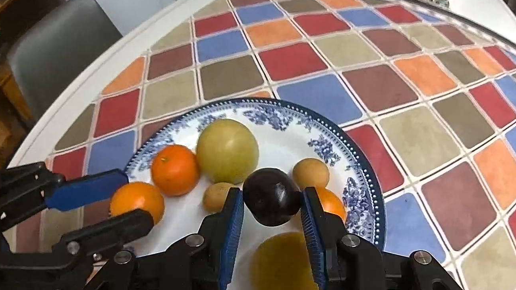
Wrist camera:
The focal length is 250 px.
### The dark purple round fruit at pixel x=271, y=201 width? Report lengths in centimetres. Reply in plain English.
The dark purple round fruit at pixel x=271, y=201 is approximately 2.6 cm in width.

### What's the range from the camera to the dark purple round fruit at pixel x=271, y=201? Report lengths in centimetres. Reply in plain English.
The dark purple round fruit at pixel x=271, y=201 appears at a camera distance of 11.3 cm.

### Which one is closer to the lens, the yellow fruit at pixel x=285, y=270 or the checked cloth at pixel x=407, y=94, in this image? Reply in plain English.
Between the checked cloth at pixel x=407, y=94 and the yellow fruit at pixel x=285, y=270, the nearer to the camera turns out to be the yellow fruit.

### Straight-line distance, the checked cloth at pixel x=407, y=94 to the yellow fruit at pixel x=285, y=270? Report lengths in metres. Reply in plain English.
From the checked cloth at pixel x=407, y=94 to the yellow fruit at pixel x=285, y=270 it is 0.218 m.

